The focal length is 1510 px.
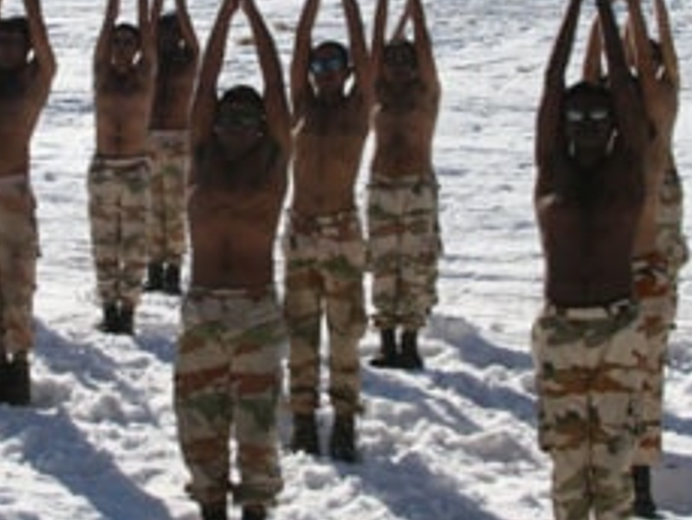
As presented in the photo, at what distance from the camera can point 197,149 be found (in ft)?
21.1

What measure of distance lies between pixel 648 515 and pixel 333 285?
6.26ft

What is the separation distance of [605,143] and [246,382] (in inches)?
68.3

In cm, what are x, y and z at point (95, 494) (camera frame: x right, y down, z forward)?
(-117, 109, 705)

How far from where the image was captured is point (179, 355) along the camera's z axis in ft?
20.5

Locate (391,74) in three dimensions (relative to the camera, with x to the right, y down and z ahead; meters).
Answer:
(0.29, -1.21, 9.85)

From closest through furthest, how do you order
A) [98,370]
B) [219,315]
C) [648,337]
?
[219,315], [648,337], [98,370]

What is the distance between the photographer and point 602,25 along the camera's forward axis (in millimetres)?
5947

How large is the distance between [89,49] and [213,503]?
14.1m

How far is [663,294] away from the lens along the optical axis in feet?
24.7

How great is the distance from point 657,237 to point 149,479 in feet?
9.05

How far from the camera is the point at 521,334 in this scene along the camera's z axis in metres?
10.9

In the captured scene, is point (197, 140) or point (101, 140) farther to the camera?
point (101, 140)

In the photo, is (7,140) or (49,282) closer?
(7,140)

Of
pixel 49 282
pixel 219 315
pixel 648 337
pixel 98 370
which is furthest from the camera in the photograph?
pixel 49 282

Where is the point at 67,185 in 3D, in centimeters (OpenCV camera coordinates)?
(-281, -74, 1510)

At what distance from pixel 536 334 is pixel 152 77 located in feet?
16.7

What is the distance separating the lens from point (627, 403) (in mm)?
5944

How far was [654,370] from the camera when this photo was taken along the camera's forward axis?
24.3 ft

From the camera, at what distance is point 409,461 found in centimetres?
796

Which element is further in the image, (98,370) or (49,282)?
(49,282)

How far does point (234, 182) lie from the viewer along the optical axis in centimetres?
635

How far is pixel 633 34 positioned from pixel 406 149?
2668mm
